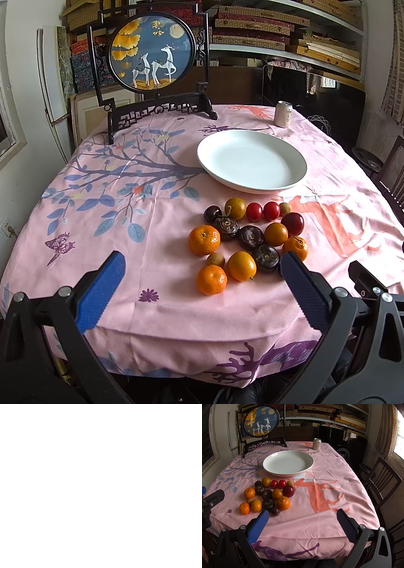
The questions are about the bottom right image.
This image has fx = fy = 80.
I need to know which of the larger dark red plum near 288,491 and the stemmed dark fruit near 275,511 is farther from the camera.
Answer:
the larger dark red plum
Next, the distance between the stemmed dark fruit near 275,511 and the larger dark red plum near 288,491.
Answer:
~7.5 centimetres
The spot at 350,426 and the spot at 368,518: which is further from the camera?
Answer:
the spot at 350,426
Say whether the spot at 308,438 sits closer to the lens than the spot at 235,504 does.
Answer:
no
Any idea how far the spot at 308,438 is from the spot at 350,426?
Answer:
~83.5 centimetres
